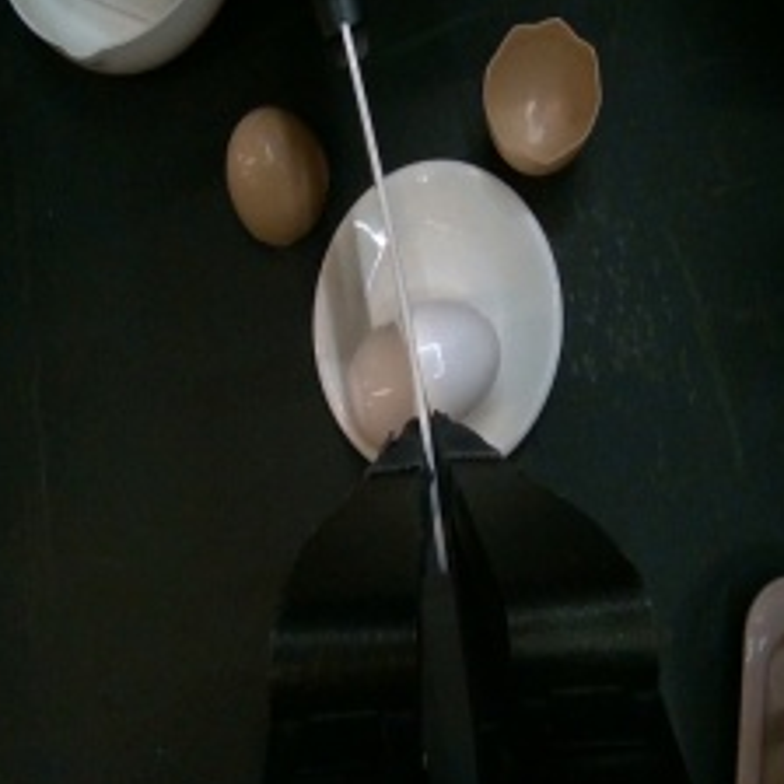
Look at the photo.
Query: I need the width of the brown egg. Tell me briefly.
Result: 4.2 centimeters or so.
